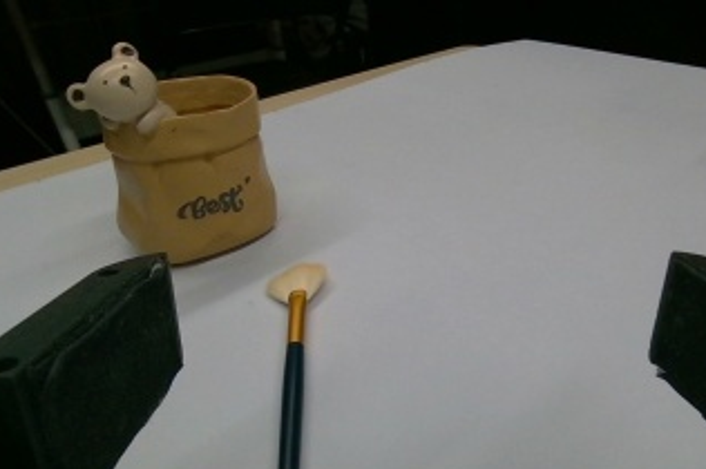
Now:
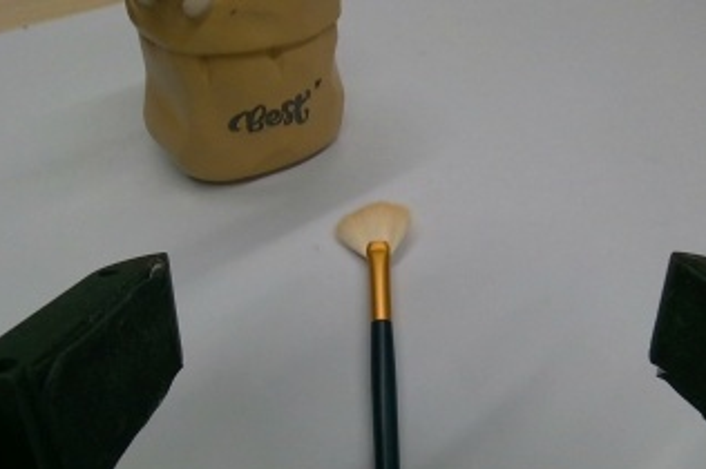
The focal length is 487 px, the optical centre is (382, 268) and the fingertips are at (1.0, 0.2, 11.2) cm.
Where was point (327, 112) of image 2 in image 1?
[259, 204]
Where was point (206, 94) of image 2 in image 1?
[158, 191]
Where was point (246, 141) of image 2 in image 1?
[193, 226]
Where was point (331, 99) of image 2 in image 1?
[262, 194]
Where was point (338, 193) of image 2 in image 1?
[271, 264]
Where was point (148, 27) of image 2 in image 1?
[116, 148]
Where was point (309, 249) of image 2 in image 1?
[244, 304]
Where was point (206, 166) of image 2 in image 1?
[162, 250]
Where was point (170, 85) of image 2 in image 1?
[133, 189]
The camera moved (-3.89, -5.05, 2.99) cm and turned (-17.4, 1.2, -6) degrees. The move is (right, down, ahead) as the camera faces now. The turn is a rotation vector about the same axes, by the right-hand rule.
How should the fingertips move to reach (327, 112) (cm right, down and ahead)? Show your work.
In image 1: (259, 204)
Lens distortion: small
Corrected for the turn = (259, 204) rotated by (17.4, -1.2, 6) degrees = (252, 26)
Parallax in y = 26 - 112 = -86 px
Pixels from centre = 26 - 268 = -242 px
Depth = (focal length * move down - pixels from centre * move ahead) / parallax = (487 * (-5.05) - (-242) * 2.99) / (-86) = (-2459.35 - (-723.58)) / (-86) = -1735.77 / (-86) = 20.2 cm
Right of the camera = (x - centre x) * depth / focal length = (327 - 382) * 20.2 / 487 = -2.3 cm
Down from the camera = (y - centre y) * depth / focal length = (112 - 268) * 20.2 / 487 = -6.5 cm
Offset = (right, down, depth) - fingertips = (-2.3, -6.5, 20.2) - (1.0, 0.2, 11.2) = (-3.3, -6.7, 9.0) cm
Between the fingers? no
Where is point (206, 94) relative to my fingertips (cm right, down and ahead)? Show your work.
In image 1: (158, 191)
Lens distortion: small
Corrected for the turn = (158, 191) rotated by (17.4, -1.2, 6) degrees = (138, -3)
Parallax in y = -3 - 94 = -97 px
Pixels from centre = -3 - 268 = -271 px
Depth = (focal length * move down - pixels from centre * move ahead) / parallax = (487 * (-5.05) - (-271) * 2.99) / (-97) = (-2459.35 - (-810.29)) / (-97) = -1649.06 / (-97) = 17.0 cm
Right of the camera = (x - centre x) * depth / focal length = (206 - 382) * 17.0 / 487 = -6.1 cm
Down from the camera = (y - centre y) * depth / focal length = (94 - 268) * 17.0 / 487 = -6.1 cm
Offset = (right, down, depth) - fingertips = (-6.1, -6.1, 17.0) - (1.0, 0.2, 11.2) = (-7.1, -6.3, 5.8) cm
Between the fingers? no
